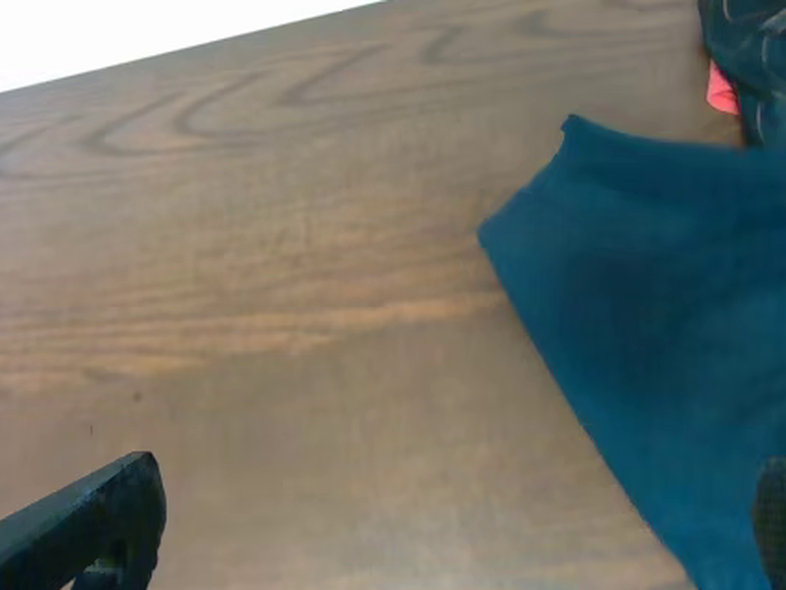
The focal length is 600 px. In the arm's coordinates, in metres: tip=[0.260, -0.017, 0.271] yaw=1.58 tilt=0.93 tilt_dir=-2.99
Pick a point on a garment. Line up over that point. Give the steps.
Garment: at (783, 52)
Going straight down, the gripper lands at: (549, 575)
Error right in the image ≈ 0.187 m
Error up in the image ≈ 0.324 m
Image right, in the arm's axes = (cos(yaw), sin(yaw)) = (cos(1.58), sin(1.58)) = (-0.009, 1.000)
Image up, in the arm's axes = (-sin(yaw), cos(yaw)) = (-1.000, -0.009)
Move = error right × image right + error up × image up = 0.187 × (-0.009, 1.000) + 0.324 × (-1.000, -0.009) = (-0.326, 0.184) m
Goal = tip + move = (0.260, -0.017) + (-0.326, 0.184) = (-0.066, 0.167) m
Distance to move = √((-0.326)² + 0.184²) = 0.374 m
Lined up before the move (within 0.02 m)? 0.374 ≥ 0.02, so no
